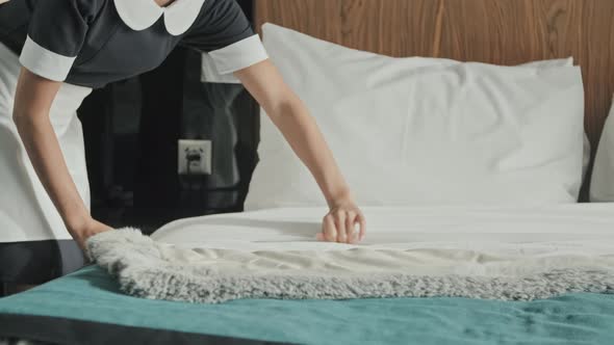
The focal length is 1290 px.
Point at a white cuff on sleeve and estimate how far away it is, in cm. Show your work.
Pixel: (239, 55)
Edge pixels: (214, 62), (263, 47)
Span in pixels = √((263 − 214)² + (62 − 47)²) = 51 px
Real span ≈ 10.2 cm
Distance = focal length × real span ÷ span in pixels = 1290 × 10.2 ÷ 51 = 258.0 cm
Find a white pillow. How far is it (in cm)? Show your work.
Pixel: (424, 127)
Edge pixels: (264, 117), (580, 139)
Span in pixels = √((580 − 264)² + (139 − 117)²) = 317 px
Real span ≈ 68.5 cm
Distance = focal length × real span ÷ span in pixels = 1290 × 68.5 ÷ 317 = 278.8 cm
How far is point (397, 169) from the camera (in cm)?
272.6
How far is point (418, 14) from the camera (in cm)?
309.5
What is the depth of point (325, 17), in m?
3.131
